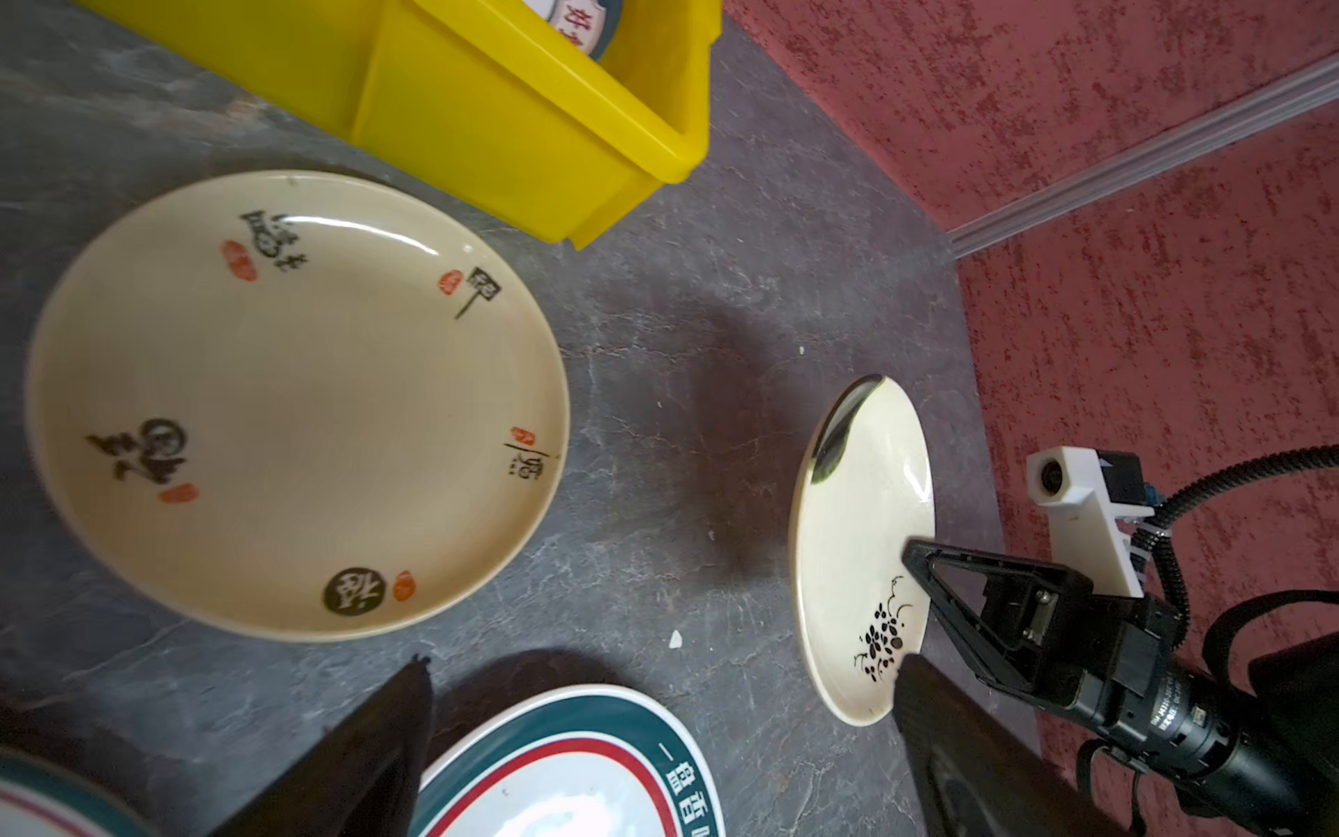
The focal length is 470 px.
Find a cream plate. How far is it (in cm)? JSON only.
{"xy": [300, 385], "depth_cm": 16.4}
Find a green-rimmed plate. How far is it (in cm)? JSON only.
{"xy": [583, 762], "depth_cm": 20.0}
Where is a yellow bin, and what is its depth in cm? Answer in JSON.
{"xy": [453, 85], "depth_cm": 15.9}
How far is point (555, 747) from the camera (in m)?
0.192
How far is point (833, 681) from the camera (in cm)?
20.1
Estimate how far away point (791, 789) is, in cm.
28.6
